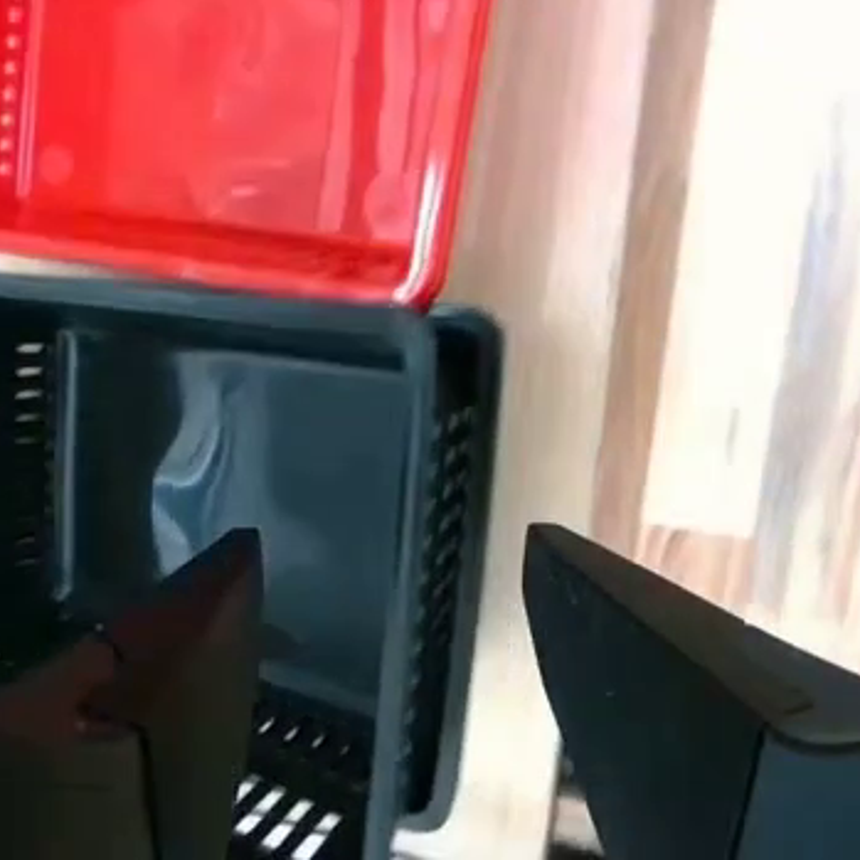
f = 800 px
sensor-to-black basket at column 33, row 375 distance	9.3 in.
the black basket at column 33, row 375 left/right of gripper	Left.
